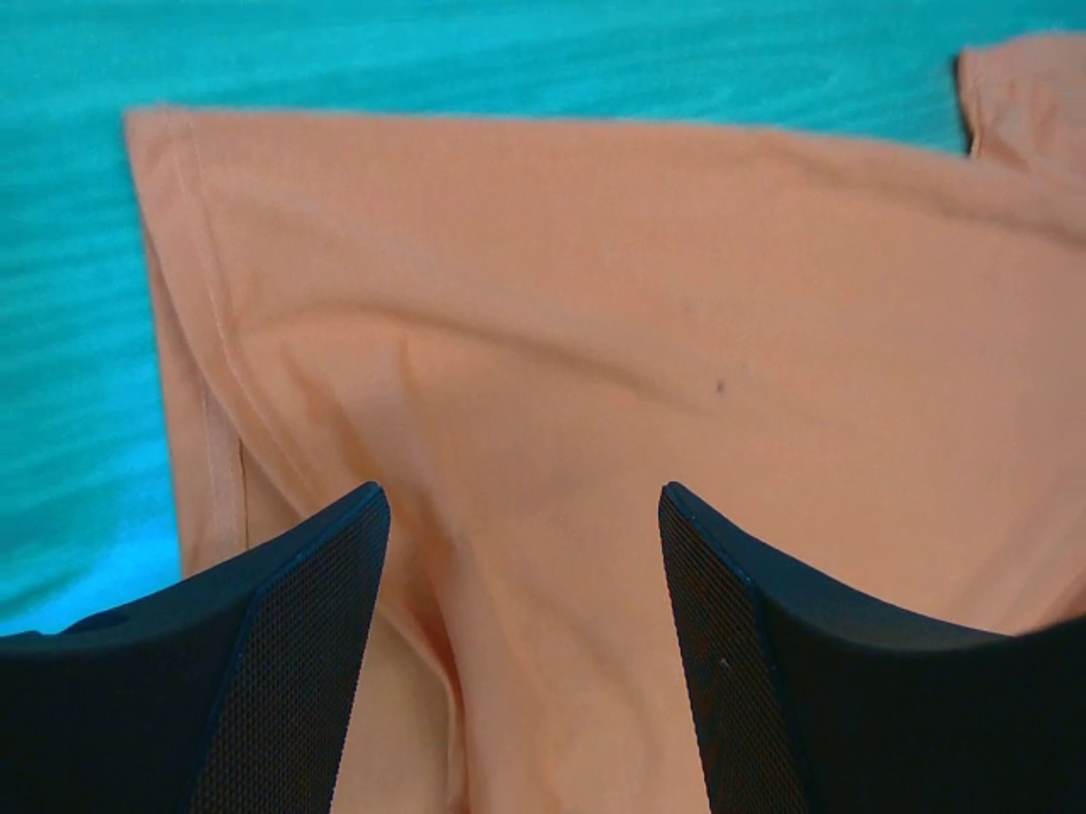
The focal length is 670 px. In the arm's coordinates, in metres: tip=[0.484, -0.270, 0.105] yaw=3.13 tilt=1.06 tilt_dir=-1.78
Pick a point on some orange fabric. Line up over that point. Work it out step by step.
Orange fabric: pixel (521, 323)
Where the gripper would land: (449, 496)
Gap right in the picture: about 0.026 m
Gap up in the picture: about 0.064 m
Picture right, in the arm's axes = (cos(yaw), sin(yaw)) = (cos(3.13), sin(3.13)) = (-1.000, 0.012)
Picture up, in the arm's axes = (-sin(yaw), cos(yaw)) = (-0.012, -1.000)
Move = gap right * picture right + gap up * picture up = 0.026 * (-1.000, 0.012) + 0.064 * (-0.012, -1.000) = (-0.027, -0.064) m
New position = tip + move = (0.484, -0.270) + (-0.027, -0.064) = (0.457, -0.334) m
Distance to move = sqrt((-0.027)^2 + (-0.064)^2) = 0.069 m
Lined up before moving (within 0.02 m)? 0.069 >= 0.02, so no
